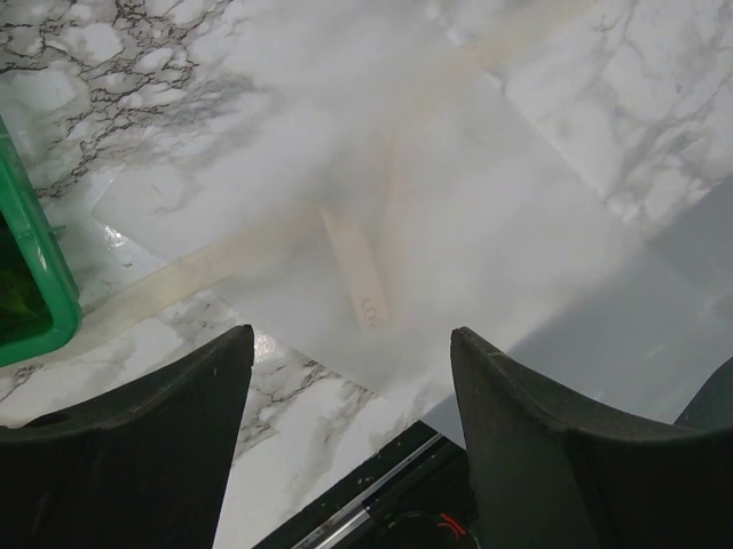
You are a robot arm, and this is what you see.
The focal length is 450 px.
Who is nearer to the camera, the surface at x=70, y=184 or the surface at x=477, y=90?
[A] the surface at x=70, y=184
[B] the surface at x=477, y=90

[A] the surface at x=70, y=184

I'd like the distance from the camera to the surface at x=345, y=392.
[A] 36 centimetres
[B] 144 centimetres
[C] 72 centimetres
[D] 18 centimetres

[A] 36 centimetres

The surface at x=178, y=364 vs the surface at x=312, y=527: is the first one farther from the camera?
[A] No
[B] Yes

[A] No

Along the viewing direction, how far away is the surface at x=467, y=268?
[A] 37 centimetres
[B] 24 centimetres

[A] 37 centimetres

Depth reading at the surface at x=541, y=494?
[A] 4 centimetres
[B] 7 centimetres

[B] 7 centimetres

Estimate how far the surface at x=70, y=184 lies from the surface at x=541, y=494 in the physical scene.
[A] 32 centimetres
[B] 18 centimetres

[A] 32 centimetres

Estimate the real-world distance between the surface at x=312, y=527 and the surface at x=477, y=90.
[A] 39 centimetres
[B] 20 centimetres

[A] 39 centimetres

